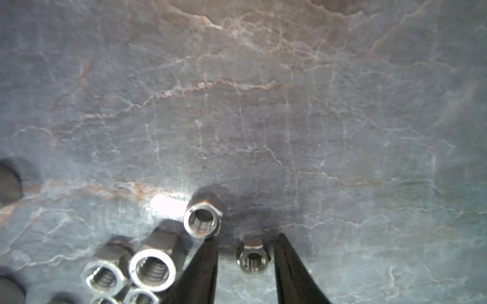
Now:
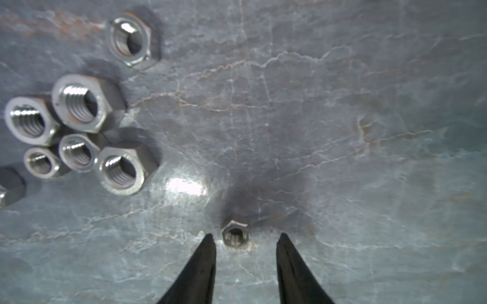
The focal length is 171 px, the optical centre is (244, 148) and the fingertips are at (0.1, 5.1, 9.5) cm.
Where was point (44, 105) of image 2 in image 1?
[120, 267]
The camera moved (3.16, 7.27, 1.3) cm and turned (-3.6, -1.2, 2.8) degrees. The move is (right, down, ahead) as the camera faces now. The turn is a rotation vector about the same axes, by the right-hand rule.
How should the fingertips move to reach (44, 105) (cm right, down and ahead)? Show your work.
In image 1: (120, 267)
Lens distortion: small
Corrected for the turn = (120, 267) rotated by (3.6, 1.2, -2.8) degrees = (136, 256)
Shift in y = 256 - 105 = 151 px
Pixels from centre = 256 - 148 = 108 px
Depth = (focal length * move down - pixels from centre * move ahead) / shift = (171 * 7.27 - 108 * 1.3) / 151 = (1243.17 - 140.4) / 151 = 1102.77 / 151 = 7.3 cm
Right of the camera ~ -8.6 cm
Down from the camera ~ -1.7 cm
From the fingertips = (right, down, depth) - fingertips = (-8.6, -1.7, 7.3) - (0.1, 5.1, 9.5) = (-8.7, -6.8, -2.2) cm
Between the fingers? no
